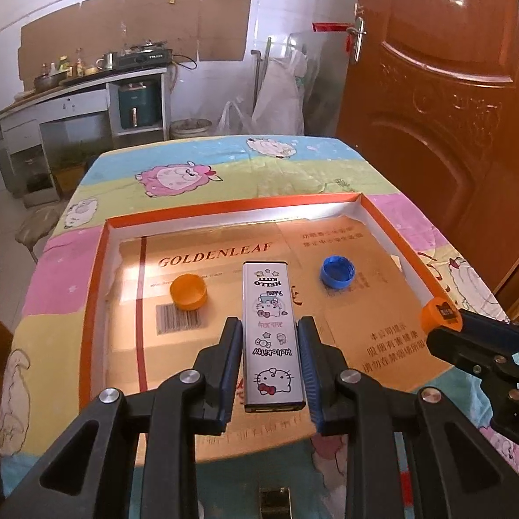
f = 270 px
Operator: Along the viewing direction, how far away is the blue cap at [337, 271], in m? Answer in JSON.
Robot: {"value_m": 0.241}
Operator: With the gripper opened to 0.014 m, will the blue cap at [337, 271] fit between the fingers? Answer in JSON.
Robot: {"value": false}
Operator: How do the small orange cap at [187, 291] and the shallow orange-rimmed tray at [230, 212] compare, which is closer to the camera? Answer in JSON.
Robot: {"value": "small orange cap"}
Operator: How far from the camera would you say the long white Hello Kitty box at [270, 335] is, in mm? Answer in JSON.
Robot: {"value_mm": 117}
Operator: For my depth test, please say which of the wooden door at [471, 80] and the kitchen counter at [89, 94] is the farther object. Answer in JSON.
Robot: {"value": "kitchen counter"}
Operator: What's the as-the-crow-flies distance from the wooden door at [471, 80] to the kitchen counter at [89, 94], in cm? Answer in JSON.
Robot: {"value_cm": 165.1}
